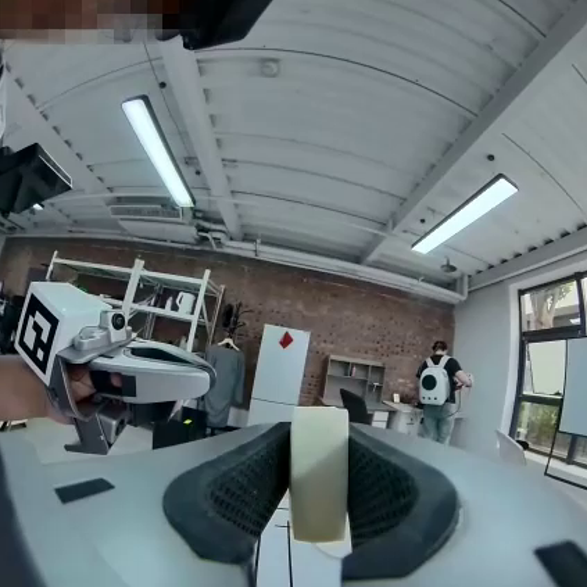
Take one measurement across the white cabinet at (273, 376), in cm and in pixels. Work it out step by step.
True span ≈ 53.1 cm
Edges: (255, 373), (302, 381)
Apparent span = √((302 - 255)² + (381 - 373)²) = 48 px
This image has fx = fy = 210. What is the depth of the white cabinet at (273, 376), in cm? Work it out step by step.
Distance = focal length × true span / apparent span = 210 × 53.1 / 48 = 232.3 cm
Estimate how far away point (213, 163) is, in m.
1.554
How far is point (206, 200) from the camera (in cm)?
227.6
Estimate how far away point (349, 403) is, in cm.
197.4
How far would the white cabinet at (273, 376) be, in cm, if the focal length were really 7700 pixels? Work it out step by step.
Distance = focal length × true span / apparent span = 7700 × 53.1 / 48 = 8518.1 cm
